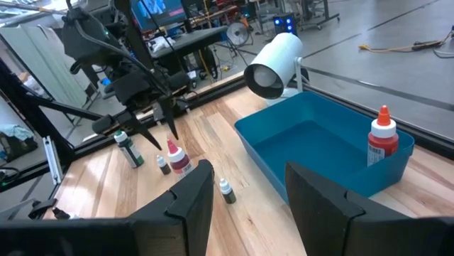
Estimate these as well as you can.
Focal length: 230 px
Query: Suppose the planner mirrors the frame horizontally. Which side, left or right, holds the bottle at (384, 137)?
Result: left
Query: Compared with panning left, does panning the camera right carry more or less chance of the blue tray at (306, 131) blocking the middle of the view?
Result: more
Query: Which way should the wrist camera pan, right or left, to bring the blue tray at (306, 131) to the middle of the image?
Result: right
